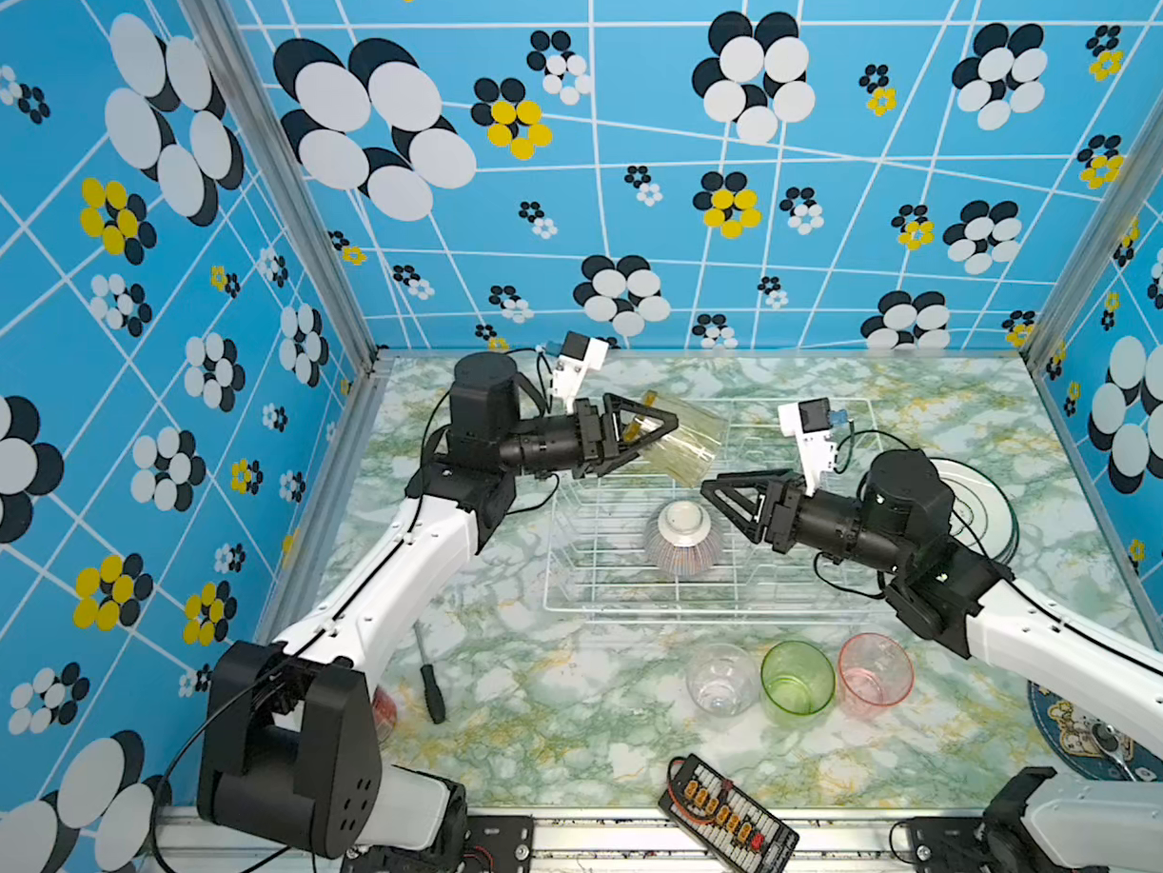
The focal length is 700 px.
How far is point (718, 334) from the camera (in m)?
1.243
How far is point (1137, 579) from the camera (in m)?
1.005
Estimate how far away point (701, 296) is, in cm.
118.8
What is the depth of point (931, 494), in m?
0.575
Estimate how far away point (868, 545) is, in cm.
64.1
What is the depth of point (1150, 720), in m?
0.460
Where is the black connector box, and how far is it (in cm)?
(746, 839), 74.7 cm
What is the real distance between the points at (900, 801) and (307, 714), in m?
0.659
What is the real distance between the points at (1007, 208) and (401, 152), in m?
0.884
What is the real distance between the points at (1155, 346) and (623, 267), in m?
0.780
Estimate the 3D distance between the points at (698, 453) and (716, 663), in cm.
29.3
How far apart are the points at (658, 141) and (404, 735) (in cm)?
83.3
